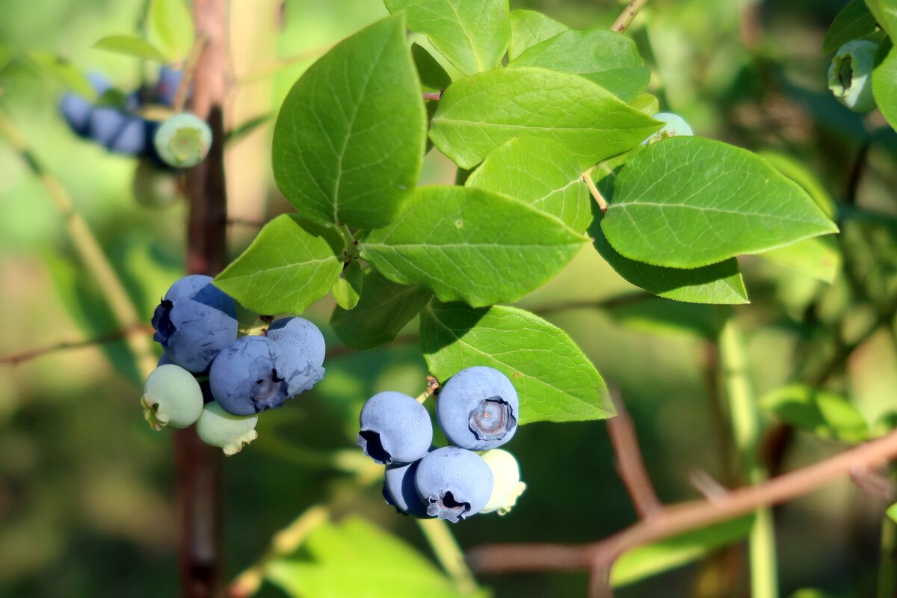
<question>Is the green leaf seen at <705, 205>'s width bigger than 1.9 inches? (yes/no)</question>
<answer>no</answer>
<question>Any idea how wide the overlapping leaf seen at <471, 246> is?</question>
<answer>approximately 0.7 inches</answer>
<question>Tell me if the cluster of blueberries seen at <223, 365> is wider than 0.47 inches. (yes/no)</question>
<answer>yes</answer>
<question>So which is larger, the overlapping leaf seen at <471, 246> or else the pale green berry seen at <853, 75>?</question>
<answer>the overlapping leaf</answer>
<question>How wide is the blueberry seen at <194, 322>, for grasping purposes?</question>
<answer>approximately 0.6 inches</answer>
